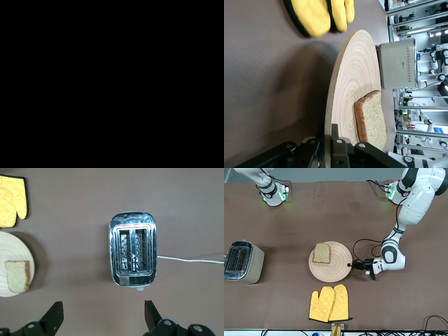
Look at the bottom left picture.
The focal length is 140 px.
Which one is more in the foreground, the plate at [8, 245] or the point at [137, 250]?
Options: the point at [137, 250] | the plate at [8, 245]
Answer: the point at [137, 250]
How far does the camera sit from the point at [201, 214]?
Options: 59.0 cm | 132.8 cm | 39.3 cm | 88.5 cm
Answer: 59.0 cm
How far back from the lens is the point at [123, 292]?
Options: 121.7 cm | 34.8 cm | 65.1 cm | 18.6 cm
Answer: 65.1 cm
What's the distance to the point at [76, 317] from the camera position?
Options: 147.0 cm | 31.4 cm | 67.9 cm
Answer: 67.9 cm
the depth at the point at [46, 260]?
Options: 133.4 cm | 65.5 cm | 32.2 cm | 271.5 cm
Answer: 65.5 cm
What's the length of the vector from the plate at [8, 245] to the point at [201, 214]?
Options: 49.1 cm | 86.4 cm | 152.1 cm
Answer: 86.4 cm
